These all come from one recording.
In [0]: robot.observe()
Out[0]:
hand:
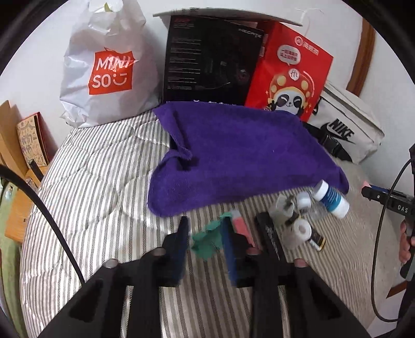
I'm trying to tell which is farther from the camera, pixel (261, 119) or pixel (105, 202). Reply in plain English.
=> Measured from the camera, the farther of pixel (261, 119) and pixel (105, 202) is pixel (261, 119).
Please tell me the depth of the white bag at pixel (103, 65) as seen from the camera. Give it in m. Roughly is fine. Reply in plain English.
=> From where the picture was taken, the white bag at pixel (103, 65) is about 0.18 m away.
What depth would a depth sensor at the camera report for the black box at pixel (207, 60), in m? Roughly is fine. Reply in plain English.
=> The scene depth at the black box at pixel (207, 60) is 0.27 m.
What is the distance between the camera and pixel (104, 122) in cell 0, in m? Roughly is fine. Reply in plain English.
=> Seen from the camera, pixel (104, 122) in cell 0 lies at a depth of 0.28 m.
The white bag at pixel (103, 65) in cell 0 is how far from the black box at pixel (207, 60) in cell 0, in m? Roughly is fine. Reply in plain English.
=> Straight-line distance, the black box at pixel (207, 60) in cell 0 to the white bag at pixel (103, 65) in cell 0: 0.21 m.
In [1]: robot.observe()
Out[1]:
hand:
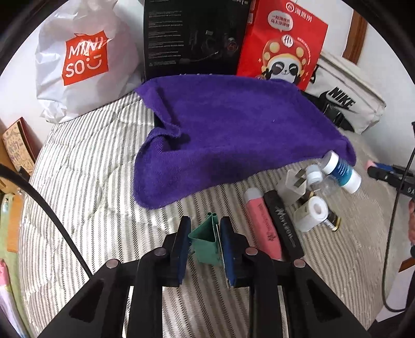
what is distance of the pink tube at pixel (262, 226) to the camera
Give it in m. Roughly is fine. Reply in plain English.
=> In camera coordinates, the pink tube at pixel (262, 226) has a depth of 0.14 m.
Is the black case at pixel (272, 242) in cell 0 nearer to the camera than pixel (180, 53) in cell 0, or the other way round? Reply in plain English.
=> Of pixel (180, 53) in cell 0 and the black case at pixel (272, 242) in cell 0, nearest the camera position is the black case at pixel (272, 242) in cell 0.
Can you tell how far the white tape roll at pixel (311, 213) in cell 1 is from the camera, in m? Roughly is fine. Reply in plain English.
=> From where the picture was taken, the white tape roll at pixel (311, 213) in cell 1 is about 0.13 m away.
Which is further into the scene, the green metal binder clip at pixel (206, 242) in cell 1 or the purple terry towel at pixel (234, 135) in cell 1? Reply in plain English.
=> Comparing the green metal binder clip at pixel (206, 242) in cell 1 with the purple terry towel at pixel (234, 135) in cell 1, the object at greater depth is the purple terry towel.
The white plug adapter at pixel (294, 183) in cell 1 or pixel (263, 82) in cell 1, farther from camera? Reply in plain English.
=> Of the white plug adapter at pixel (294, 183) in cell 1 and pixel (263, 82) in cell 1, the camera is farther from pixel (263, 82) in cell 1.
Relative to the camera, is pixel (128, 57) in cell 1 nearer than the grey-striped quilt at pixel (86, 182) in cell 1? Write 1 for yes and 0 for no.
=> 0
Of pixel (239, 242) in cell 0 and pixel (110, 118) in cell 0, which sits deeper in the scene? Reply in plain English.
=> Depth comparison of pixel (239, 242) in cell 0 and pixel (110, 118) in cell 0: the farther is pixel (110, 118) in cell 0.
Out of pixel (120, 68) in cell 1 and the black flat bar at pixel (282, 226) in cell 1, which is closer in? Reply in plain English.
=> Between pixel (120, 68) in cell 1 and the black flat bar at pixel (282, 226) in cell 1, the lens is nearest to the black flat bar at pixel (282, 226) in cell 1.
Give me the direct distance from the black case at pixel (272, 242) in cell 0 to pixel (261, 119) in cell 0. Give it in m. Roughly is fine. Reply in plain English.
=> Straight-line distance, the black case at pixel (272, 242) in cell 0 to pixel (261, 119) in cell 0: 0.29 m.
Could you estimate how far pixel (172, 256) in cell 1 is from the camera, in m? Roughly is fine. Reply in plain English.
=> Pixel (172, 256) in cell 1 appears at a camera distance of 0.07 m.
